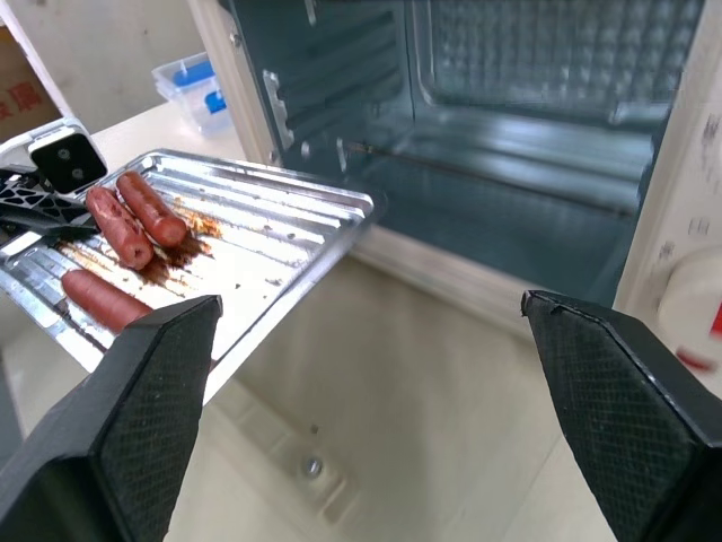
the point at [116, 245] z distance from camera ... 23.2 centimetres
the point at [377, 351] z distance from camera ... 26.6 centimetres
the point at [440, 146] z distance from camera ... 40.0 centimetres
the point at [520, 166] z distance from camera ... 36.6 centimetres
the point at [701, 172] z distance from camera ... 14.8 centimetres
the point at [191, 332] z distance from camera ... 8.3 centimetres
